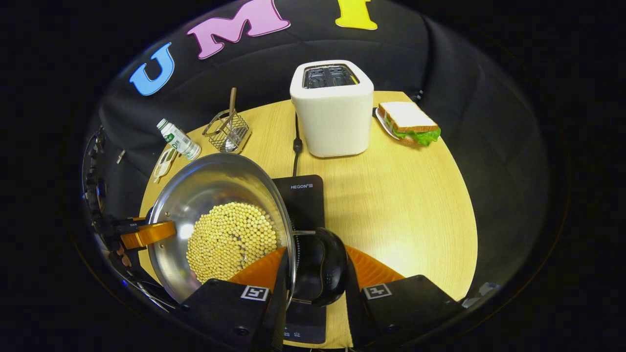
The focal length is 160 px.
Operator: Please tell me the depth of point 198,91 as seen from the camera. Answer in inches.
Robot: Estimated at 17.4 in.
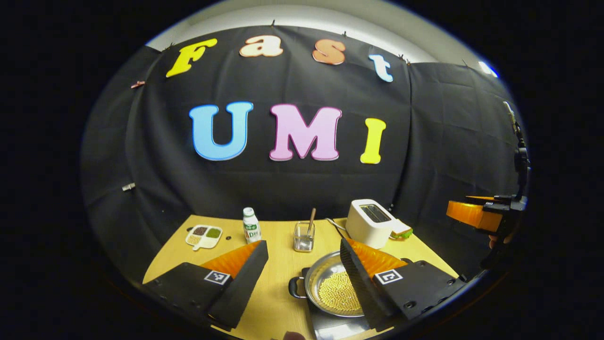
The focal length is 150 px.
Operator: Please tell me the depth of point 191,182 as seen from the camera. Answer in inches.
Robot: Estimated at 25.5 in.
